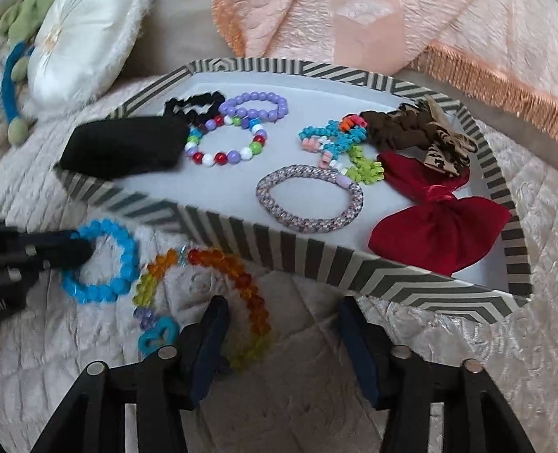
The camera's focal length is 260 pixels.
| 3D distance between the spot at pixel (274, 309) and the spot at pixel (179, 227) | 6.4 cm |
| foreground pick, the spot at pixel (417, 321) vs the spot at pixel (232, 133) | The spot at pixel (417, 321) |
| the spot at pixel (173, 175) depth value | 17.4 cm |
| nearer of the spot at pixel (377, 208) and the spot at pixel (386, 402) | The spot at pixel (386, 402) |
